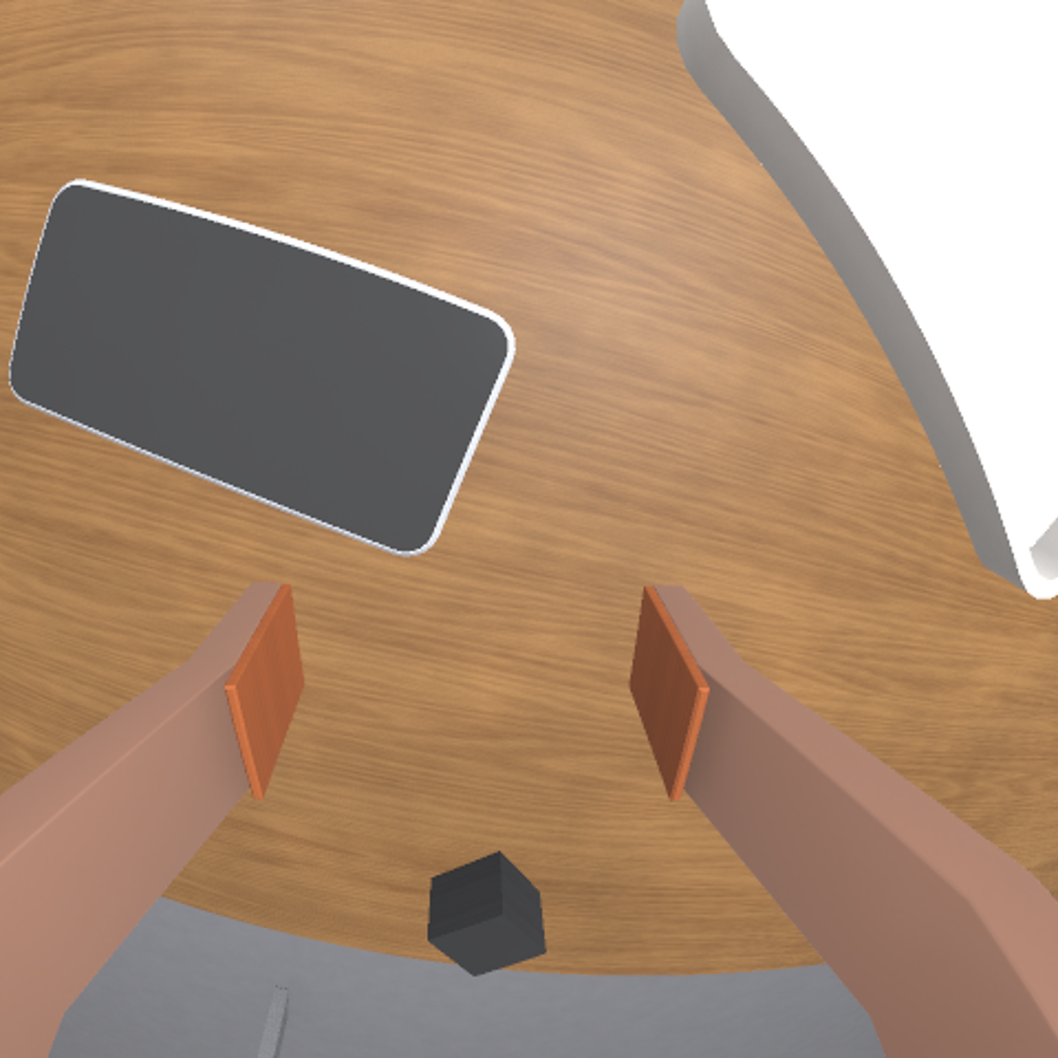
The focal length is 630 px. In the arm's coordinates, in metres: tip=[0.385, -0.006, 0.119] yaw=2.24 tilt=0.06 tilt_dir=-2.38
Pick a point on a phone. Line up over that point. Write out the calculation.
Phone: at (258, 362)
Spot straight below the gripper: (469, 520)
Error right in the picture: about -0.058 m
Error up in the picture: about 0.049 m
Picture right, in the arm's axes = (cos(yaw), sin(yaw)) = (cos(2.24), sin(2.24)) = (-0.620, 0.784)
Picture up, in the arm's axes = (-sin(yaw), cos(yaw)) = (-0.784, -0.620)
Move = error right * picture right + error up * picture up = -0.058 * (-0.620, 0.784) + 0.049 * (-0.784, -0.620) = (-0.002, -0.076) m
Goal = tip + move = (0.385, -0.006) + (-0.002, -0.076) = (0.383, -0.082) m
Distance to move = sqrt((-0.002)^2 + (-0.076)^2) = 0.076 m
Lined up to begin with (within 0.02 m)? 0.076 >= 0.02, so no
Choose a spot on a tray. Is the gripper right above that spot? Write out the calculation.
Tray: at (995, 236)
Spot straight below the gripper: (469, 520)
Error right in the picture: about 0.184 m
Error up in the picture: about 0.109 m
Picture right, in the arm's axes = (cos(yaw), sin(yaw)) = (cos(2.24), sin(2.24)) = (-0.620, 0.784)
Picture up, in the arm's axes = (-sin(yaw), cos(yaw)) = (-0.784, -0.620)
Move = error right * picture right + error up * picture up = 0.184 * (-0.620, 0.784) + 0.109 * (-0.784, -0.620) = (-0.200, 0.077) m
Goal = tip + move = (0.385, -0.006) + (-0.200, 0.077) = (0.185, 0.071) m
Distance to move = sqrt((-0.200)^2 + 0.077^2) = 0.214 m
Lined up (within 0.02 m)? 0.214 >= 0.02, so no
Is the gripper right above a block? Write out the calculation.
Block: at (486, 915)
Spot straight below the gripper: (469, 520)
Error right in the picture: about 0.007 m
Error up in the picture: about -0.142 m
Picture right, in the arm's axes = (cos(yaw), sin(yaw)) = (cos(2.24), sin(2.24)) = (-0.620, 0.784)
Picture up, in the arm's axes = (-sin(yaw), cos(yaw)) = (-0.784, -0.620)
Move = error right * picture right + error up * picture up = 0.007 * (-0.620, 0.784) + (-0.142) * (-0.784, -0.620) = (0.107, 0.094) m
Goal = tip + move = (0.385, -0.006) + (0.107, 0.094) = (0.492, 0.088) m
Distance to move = sqrt(0.107^2 + 0.094^2) = 0.142 m
Lined up (within 0.02 m)? 0.142 >= 0.02, so no
